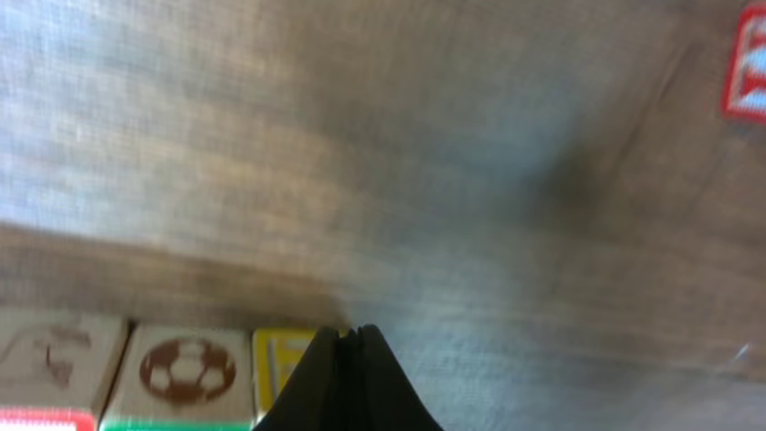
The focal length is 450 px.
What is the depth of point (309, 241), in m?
0.116
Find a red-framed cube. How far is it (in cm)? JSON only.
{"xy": [763, 64], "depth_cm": 11.5}
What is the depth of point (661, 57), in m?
0.119
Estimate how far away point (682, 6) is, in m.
0.115
